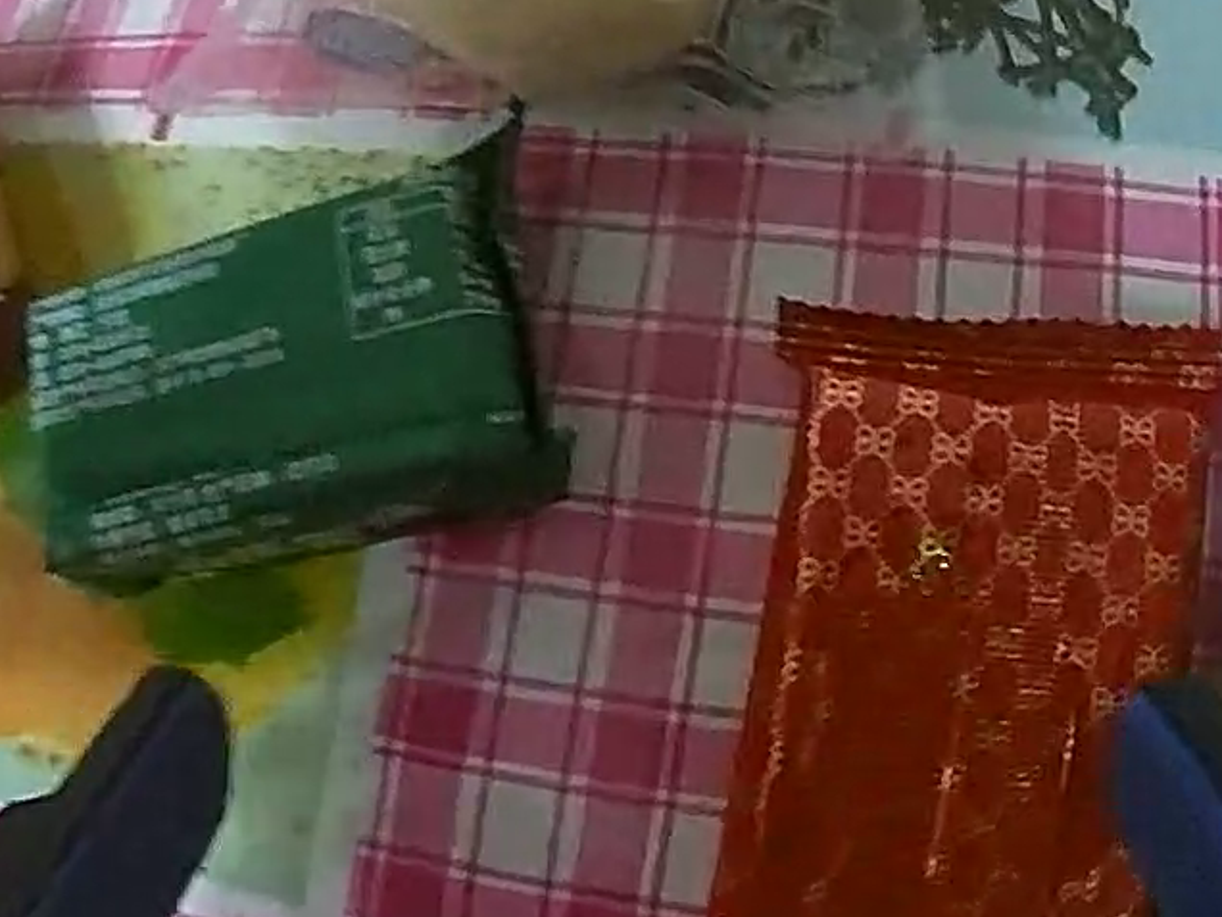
Input: If someone accidentally deleted half the image and the green packet at (323, 373) survived, which half went, right or left?
Output: right
Input: Suppose the lens faces south horizontally: is the green packet at (323, 373) more to the west or east of the image centre?
Output: east
